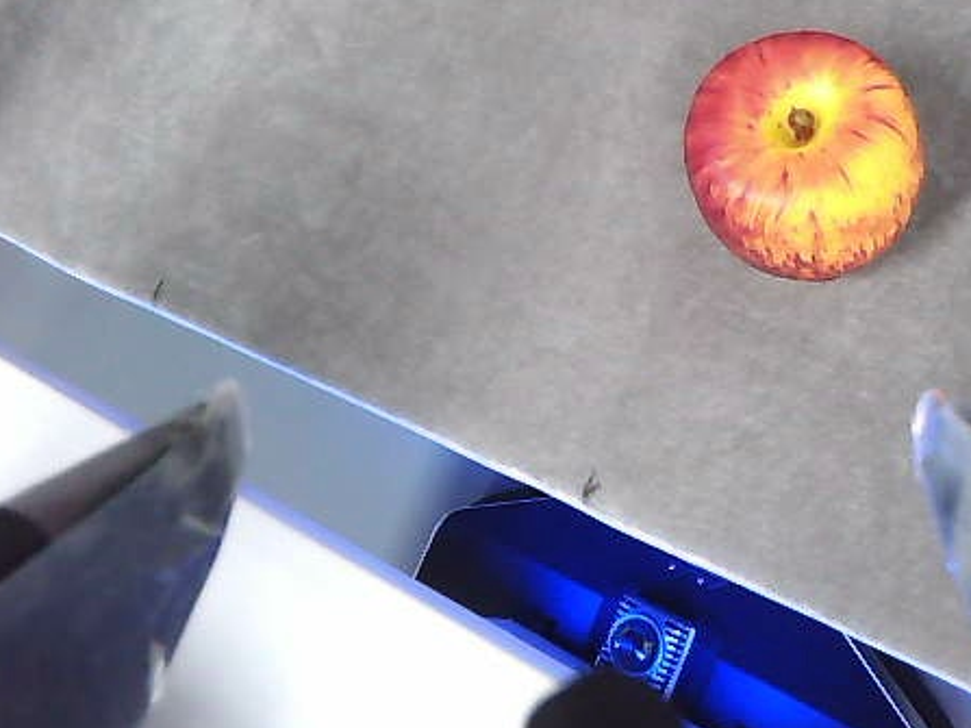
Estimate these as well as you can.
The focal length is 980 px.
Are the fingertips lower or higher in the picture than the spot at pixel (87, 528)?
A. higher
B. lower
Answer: A
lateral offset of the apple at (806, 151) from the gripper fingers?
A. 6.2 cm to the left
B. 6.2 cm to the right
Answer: B
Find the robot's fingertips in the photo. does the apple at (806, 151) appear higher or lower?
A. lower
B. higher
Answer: B
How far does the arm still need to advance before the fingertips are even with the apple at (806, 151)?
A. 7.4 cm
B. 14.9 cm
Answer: B
